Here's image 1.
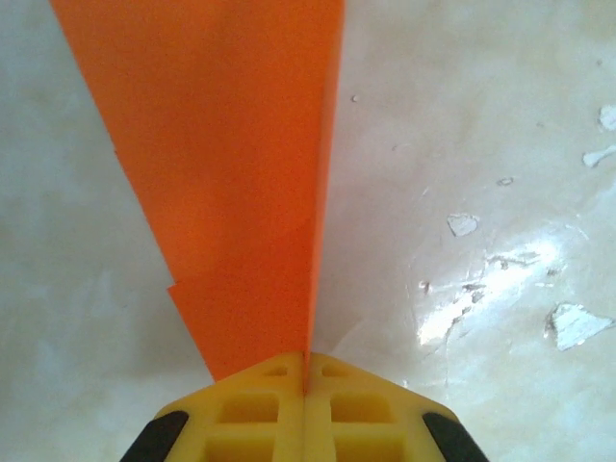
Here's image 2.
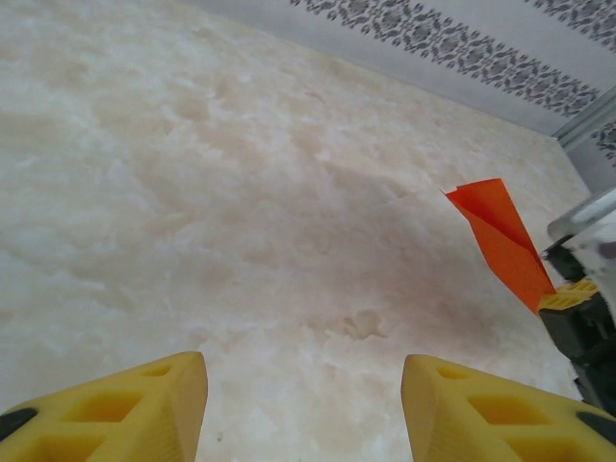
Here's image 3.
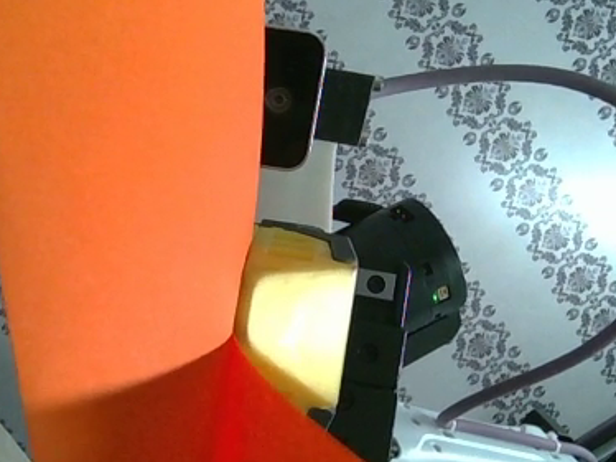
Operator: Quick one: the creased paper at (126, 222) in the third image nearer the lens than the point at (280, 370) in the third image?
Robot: Yes
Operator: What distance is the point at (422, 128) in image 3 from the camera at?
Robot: Approx. 0.715 meters
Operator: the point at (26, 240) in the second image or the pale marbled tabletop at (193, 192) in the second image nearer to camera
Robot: The point at (26, 240) in the second image
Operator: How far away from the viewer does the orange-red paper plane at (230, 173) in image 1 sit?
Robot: Approx. 0.106 meters
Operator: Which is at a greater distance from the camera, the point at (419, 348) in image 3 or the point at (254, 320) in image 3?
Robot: The point at (419, 348) in image 3
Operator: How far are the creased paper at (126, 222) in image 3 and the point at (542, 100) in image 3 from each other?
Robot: Approx. 0.732 meters
